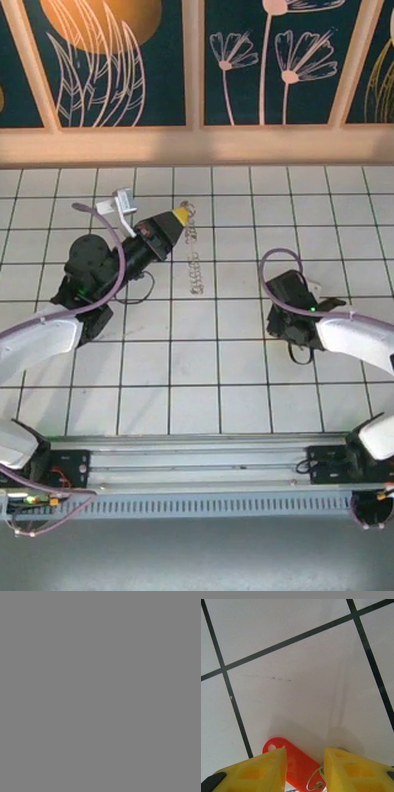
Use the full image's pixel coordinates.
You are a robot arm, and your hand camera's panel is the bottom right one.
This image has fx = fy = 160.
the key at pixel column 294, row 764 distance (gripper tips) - 2 centimeters
